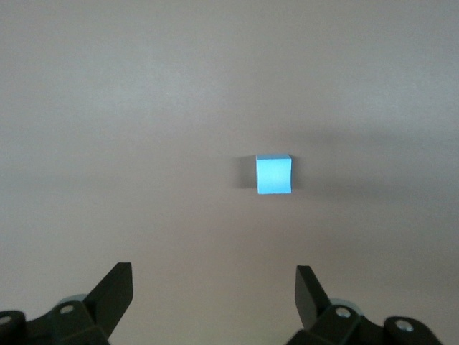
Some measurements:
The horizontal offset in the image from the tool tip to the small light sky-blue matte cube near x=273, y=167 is 0.082 m to the right.
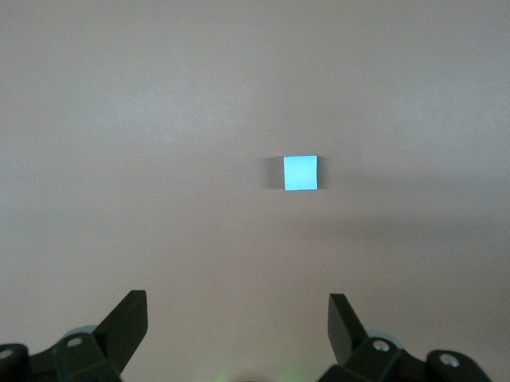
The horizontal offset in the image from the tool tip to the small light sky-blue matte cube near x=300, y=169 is 0.086 m to the right.
